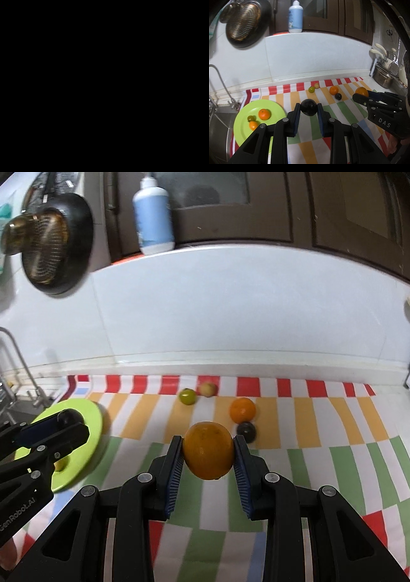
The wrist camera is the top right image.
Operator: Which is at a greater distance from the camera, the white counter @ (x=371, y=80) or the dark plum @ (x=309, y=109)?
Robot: the white counter
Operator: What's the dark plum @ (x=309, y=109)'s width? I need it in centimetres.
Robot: 2.9 centimetres
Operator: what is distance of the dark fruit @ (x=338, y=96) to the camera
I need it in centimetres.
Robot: 30.2 centimetres
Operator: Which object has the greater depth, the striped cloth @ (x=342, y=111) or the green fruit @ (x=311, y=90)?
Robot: the green fruit
